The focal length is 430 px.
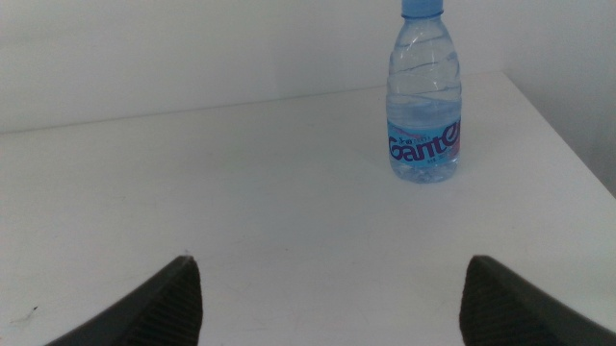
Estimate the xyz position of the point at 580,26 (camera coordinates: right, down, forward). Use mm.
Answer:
(361, -193, 563)

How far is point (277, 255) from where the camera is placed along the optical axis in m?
0.354

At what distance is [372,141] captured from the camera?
492 mm

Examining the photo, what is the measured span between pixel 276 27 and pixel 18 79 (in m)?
0.380

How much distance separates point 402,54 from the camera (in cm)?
36.3

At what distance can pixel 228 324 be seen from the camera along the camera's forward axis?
0.986 feet

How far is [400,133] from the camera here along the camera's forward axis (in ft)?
1.272

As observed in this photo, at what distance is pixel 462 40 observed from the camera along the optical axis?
57.9cm

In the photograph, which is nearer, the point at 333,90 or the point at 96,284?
the point at 96,284

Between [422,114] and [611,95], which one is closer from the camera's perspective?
[422,114]

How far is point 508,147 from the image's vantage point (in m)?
0.441

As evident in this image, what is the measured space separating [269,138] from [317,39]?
0.515ft

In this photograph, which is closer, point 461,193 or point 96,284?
point 96,284

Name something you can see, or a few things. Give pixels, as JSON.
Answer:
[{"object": "water bottle", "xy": [423, 96]}]

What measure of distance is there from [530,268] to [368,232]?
0.120 metres

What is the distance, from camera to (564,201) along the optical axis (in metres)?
0.359

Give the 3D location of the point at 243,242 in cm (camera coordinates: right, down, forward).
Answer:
(-4.9, 5.8, 37.3)

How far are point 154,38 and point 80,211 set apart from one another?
261mm
